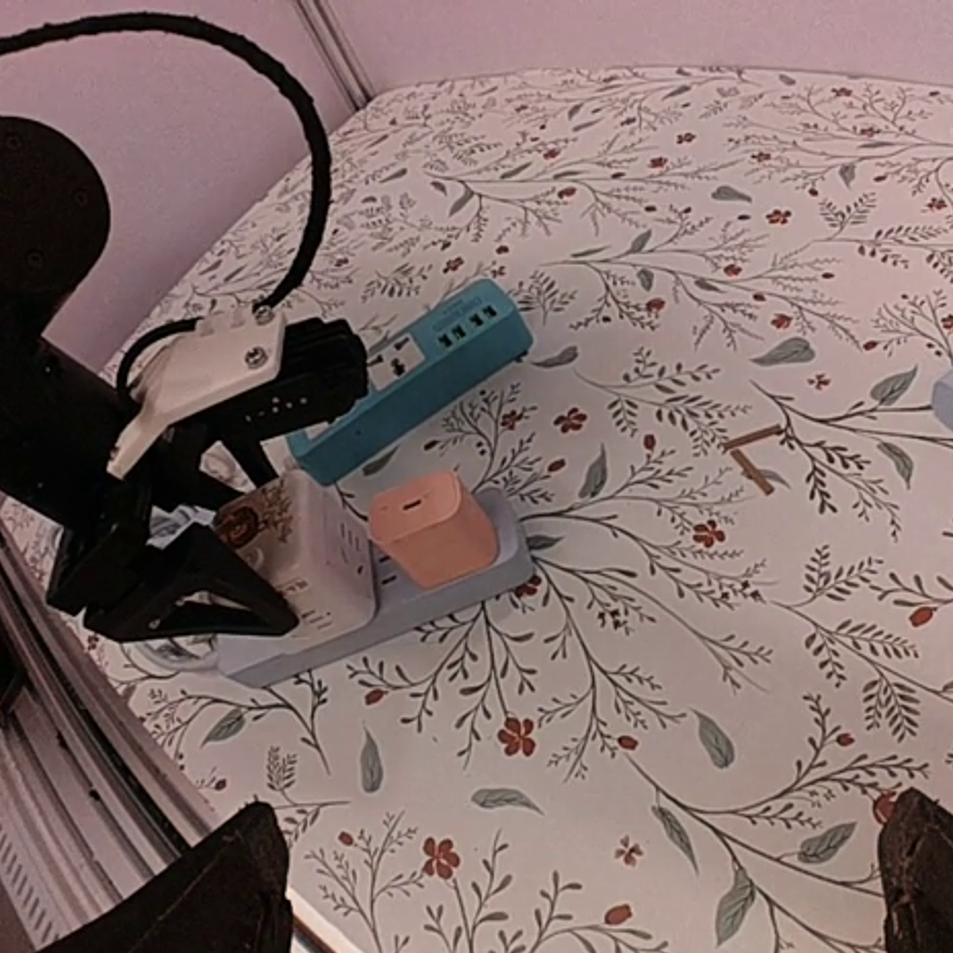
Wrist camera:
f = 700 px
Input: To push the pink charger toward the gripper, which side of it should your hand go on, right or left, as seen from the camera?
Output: Left.
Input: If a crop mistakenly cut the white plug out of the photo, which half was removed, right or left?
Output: Left.
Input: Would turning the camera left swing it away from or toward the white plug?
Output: Toward.
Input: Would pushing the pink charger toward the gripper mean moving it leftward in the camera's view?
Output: No.
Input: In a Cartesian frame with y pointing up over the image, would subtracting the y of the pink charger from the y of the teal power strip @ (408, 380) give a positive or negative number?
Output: Positive.
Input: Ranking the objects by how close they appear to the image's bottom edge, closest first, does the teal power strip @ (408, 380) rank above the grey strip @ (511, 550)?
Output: No.
